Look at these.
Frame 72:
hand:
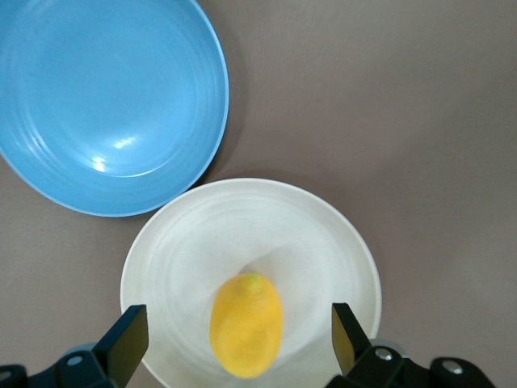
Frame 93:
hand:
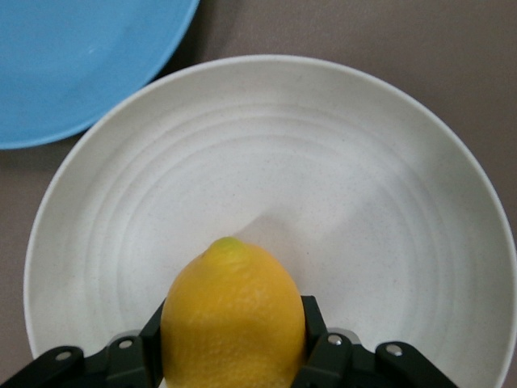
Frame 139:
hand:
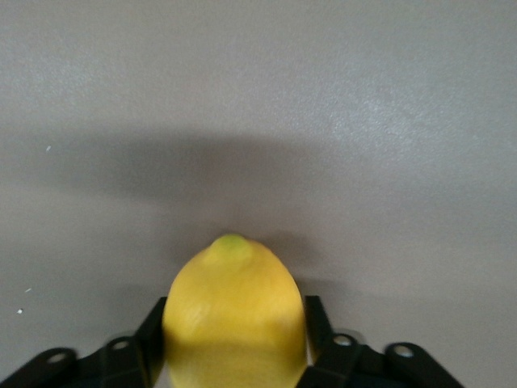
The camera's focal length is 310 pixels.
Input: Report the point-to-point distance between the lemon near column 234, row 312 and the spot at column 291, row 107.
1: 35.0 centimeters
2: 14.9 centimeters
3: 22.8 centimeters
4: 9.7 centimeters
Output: 4
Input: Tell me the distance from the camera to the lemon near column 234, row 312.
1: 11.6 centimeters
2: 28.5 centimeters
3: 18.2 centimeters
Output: 1
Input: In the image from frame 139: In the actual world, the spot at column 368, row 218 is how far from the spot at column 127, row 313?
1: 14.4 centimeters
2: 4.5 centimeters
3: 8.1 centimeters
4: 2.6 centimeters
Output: 1
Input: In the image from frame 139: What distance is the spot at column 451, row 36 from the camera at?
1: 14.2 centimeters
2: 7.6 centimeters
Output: 1
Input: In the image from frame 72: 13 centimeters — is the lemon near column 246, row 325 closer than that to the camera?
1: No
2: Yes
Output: 1
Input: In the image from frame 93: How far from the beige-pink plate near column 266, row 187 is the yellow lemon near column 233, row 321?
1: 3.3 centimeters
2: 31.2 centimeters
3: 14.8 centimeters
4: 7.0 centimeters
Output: 4
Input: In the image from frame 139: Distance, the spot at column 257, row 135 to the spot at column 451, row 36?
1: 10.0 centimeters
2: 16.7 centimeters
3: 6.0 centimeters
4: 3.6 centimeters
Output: 1
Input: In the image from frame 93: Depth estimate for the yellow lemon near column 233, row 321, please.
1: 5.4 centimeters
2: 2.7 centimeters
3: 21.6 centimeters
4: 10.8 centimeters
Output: 4
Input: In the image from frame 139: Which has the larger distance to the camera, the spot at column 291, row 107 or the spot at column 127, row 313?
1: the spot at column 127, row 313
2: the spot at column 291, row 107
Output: 1
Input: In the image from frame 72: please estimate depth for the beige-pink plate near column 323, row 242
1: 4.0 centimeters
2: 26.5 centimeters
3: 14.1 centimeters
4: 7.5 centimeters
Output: 2
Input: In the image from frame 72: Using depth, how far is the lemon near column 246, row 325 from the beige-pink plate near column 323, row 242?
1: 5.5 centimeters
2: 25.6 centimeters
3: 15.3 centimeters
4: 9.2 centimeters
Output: 4
